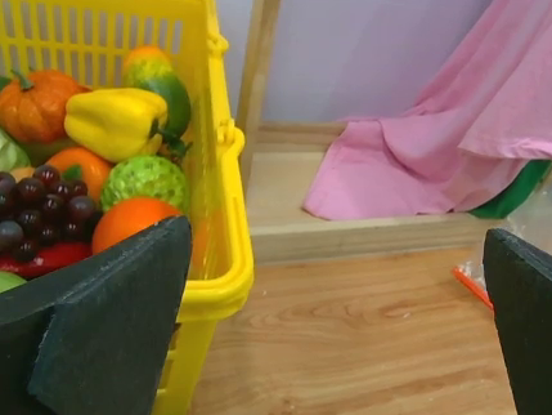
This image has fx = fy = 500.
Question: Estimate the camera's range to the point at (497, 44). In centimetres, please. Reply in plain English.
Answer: Relative to the camera, the point at (497, 44) sits at a depth of 67.7 centimetres.

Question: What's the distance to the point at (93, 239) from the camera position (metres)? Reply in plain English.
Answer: The distance between the lens and the point at (93, 239) is 0.423 metres.

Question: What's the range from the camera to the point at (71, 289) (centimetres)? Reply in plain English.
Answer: The range from the camera to the point at (71, 289) is 9.7 centimetres.

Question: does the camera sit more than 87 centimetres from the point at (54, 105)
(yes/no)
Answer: No.

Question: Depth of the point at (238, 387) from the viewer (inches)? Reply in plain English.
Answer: Along the camera's viewing axis, the point at (238, 387) is 19.1 inches out.

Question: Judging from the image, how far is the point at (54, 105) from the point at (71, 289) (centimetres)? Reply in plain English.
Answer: The distance separating the point at (54, 105) and the point at (71, 289) is roughly 45.9 centimetres.

